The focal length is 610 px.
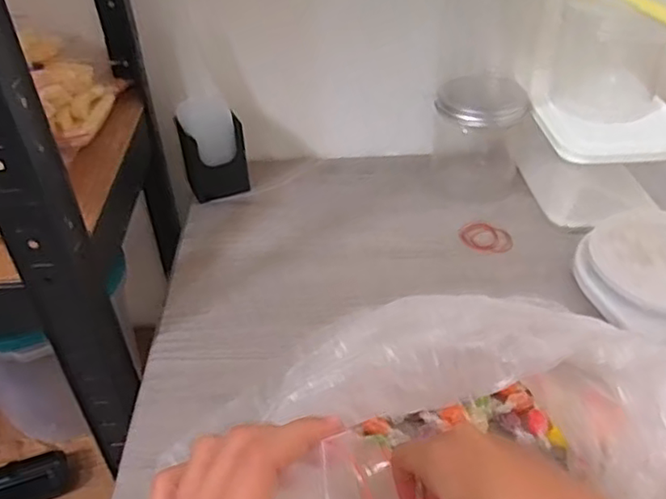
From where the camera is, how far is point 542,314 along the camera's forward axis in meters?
0.341

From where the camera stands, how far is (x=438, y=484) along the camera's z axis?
1.011 feet

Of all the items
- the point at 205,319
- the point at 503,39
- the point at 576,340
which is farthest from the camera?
the point at 503,39

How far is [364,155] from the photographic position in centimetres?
72.1

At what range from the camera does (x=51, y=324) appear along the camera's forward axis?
44.5cm

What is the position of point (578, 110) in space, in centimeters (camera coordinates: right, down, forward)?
(24.1, -13.7, 60.2)

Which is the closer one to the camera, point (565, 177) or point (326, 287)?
point (326, 287)

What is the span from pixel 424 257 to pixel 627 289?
0.173 meters

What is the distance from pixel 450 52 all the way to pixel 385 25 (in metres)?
0.075

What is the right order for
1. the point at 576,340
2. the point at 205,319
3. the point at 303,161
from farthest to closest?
the point at 303,161 → the point at 205,319 → the point at 576,340

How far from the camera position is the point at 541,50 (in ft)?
1.921

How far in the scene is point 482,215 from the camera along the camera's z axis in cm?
61.9

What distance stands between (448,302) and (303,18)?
0.414 metres

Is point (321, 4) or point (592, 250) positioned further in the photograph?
point (321, 4)

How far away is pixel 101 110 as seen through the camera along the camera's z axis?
23.30 inches

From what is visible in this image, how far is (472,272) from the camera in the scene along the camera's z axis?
0.551m

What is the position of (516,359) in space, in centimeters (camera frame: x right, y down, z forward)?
(9.3, 5.6, 31.1)

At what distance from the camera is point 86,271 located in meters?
0.444

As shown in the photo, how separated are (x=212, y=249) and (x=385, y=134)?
0.826 feet

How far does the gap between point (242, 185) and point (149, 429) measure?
0.308 metres

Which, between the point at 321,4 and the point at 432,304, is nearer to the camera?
the point at 432,304

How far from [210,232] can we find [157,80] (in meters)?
0.175

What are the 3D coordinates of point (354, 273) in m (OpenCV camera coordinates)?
(0.019, 0.022, 0.554)
